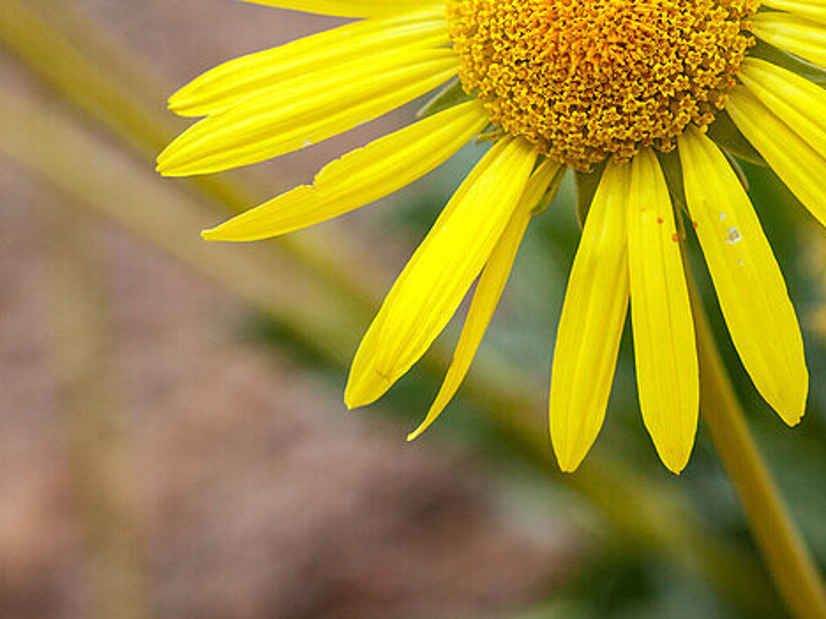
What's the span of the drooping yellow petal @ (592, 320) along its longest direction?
2.2 cm
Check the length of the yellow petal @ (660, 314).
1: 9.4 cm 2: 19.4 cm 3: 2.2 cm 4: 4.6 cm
3
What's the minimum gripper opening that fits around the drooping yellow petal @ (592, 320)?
0.4 cm
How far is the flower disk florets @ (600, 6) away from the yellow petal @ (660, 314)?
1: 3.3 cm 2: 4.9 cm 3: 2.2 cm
3
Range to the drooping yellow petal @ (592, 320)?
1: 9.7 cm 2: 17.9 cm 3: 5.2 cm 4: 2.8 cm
2
